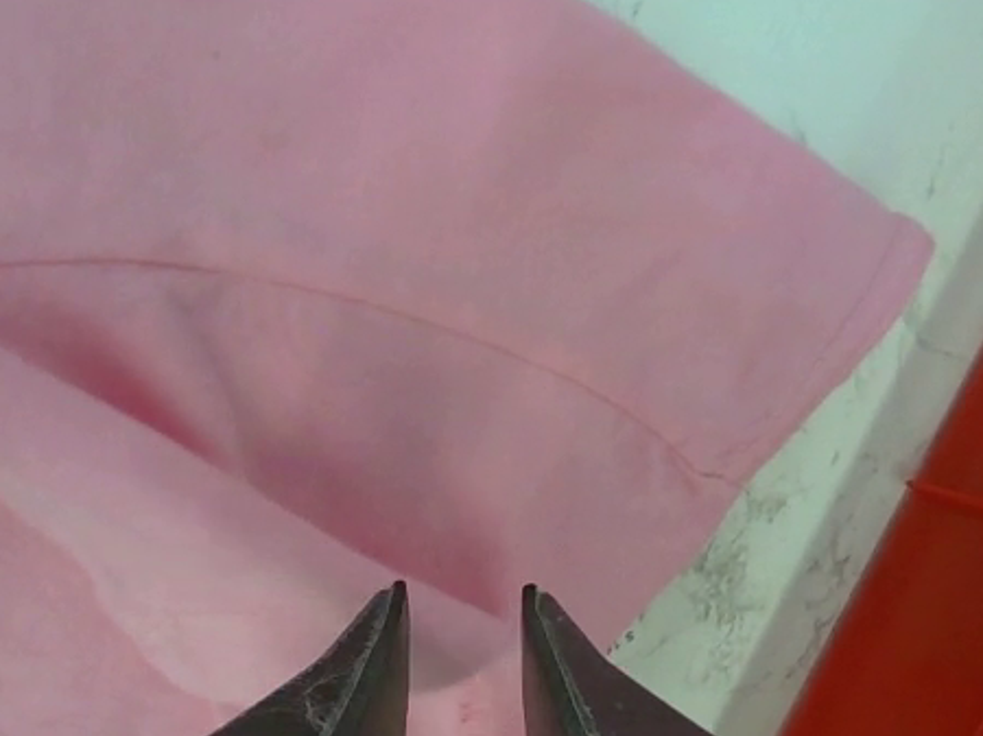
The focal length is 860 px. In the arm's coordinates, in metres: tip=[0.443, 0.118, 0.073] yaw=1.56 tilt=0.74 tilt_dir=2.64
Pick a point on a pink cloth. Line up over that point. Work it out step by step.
Pink cloth: pixel (221, 300)
Going straight down, the gripper lands at: (370, 535)
Gap right in the image ≈ -0.030 m
Gap up in the image ≈ 0.054 m
Image right, in the arm's axes = (cos(yaw), sin(yaw)) = (cos(1.56), sin(1.56)) = (0.011, 1.000)
Image up, in the arm's axes = (-sin(yaw), cos(yaw)) = (-1.000, 0.011)
Move = gap right × image right + gap up × image up = -0.030 × (0.011, 1.000) + 0.054 × (-1.000, 0.011) = (-0.054, -0.029) m
New position = tip + move = (0.443, 0.118) + (-0.054, -0.029) = (0.389, 0.089) m
Length of the move = √((-0.054)² + (-0.029)²) = 0.061 m
Lined up to begin with (within 0.02 m)? 0.061 ≥ 0.02, so no
